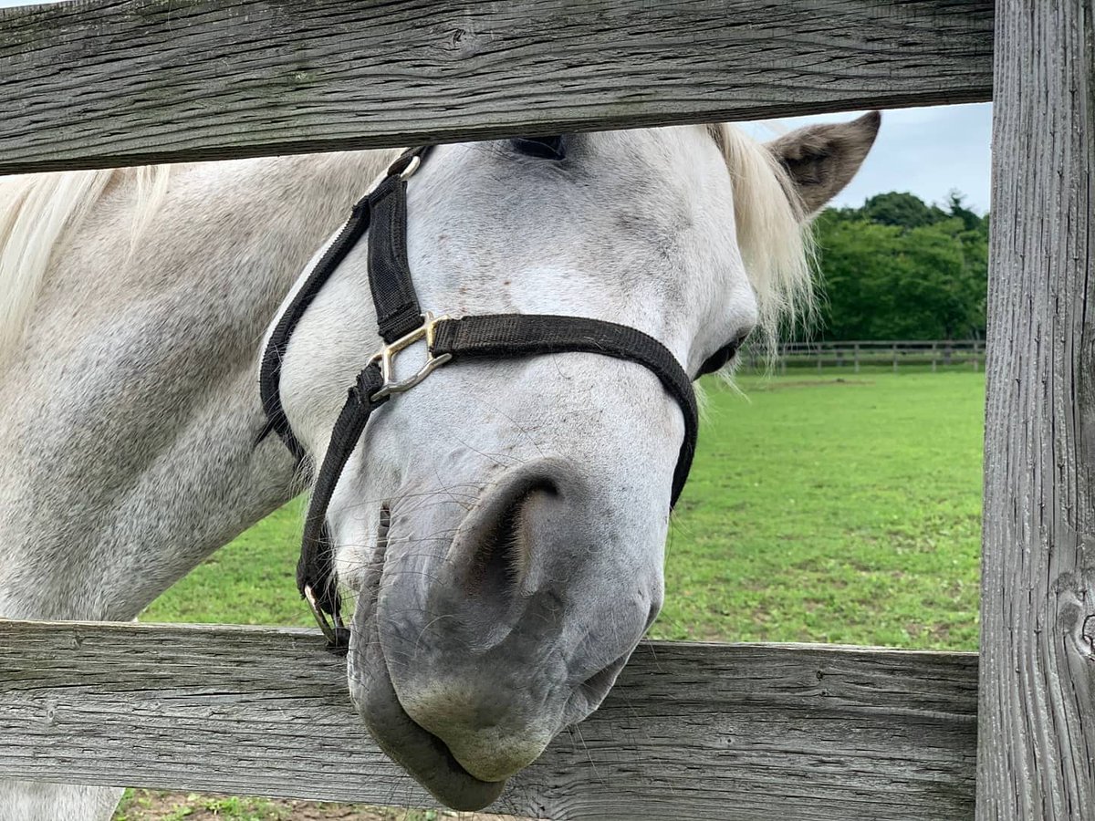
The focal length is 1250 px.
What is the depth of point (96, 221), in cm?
101.0
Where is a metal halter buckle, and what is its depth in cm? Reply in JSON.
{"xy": [401, 345], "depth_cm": 74.4}
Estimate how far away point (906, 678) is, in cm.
68.7
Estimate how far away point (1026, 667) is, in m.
0.626
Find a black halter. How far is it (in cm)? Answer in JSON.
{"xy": [439, 352], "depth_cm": 72.7}
